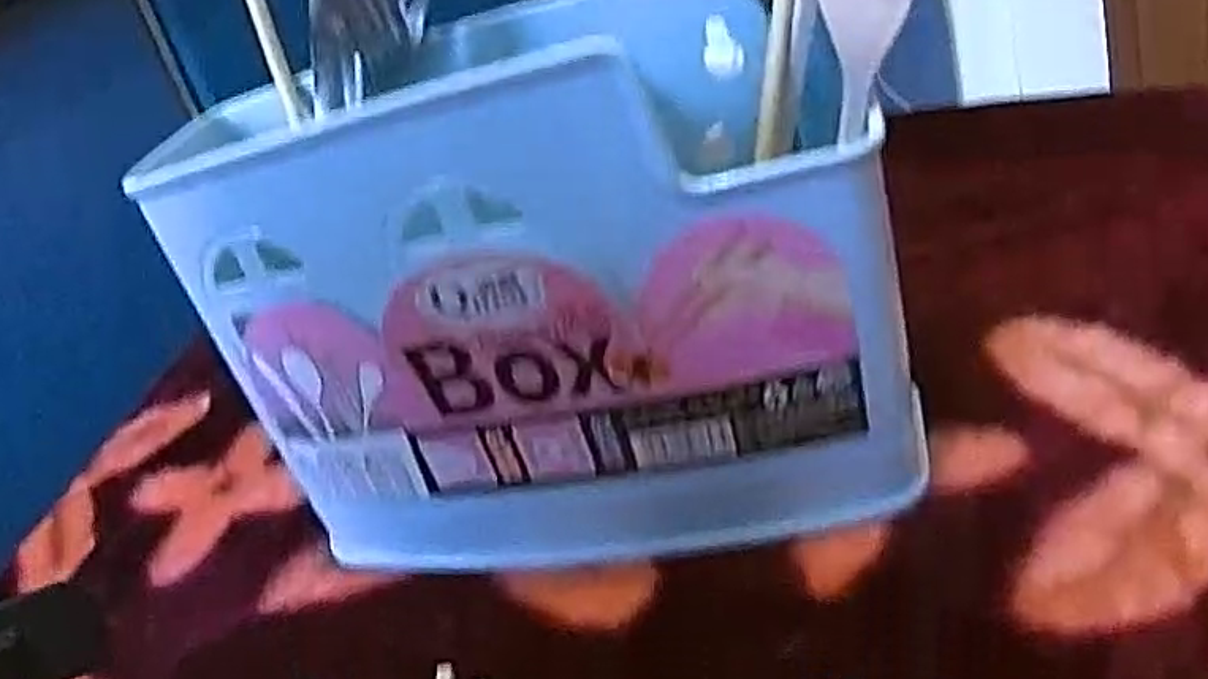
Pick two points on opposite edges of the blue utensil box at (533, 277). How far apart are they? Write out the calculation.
Physical size: about 15.8 cm
Edge pixels: (470, 17), (602, 562)
Apparent size = sqrt((602 - 470)^2 + (562 - 17)^2) = 561 px
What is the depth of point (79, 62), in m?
0.625
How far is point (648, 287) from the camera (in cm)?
22.0
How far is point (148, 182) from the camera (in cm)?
23.0
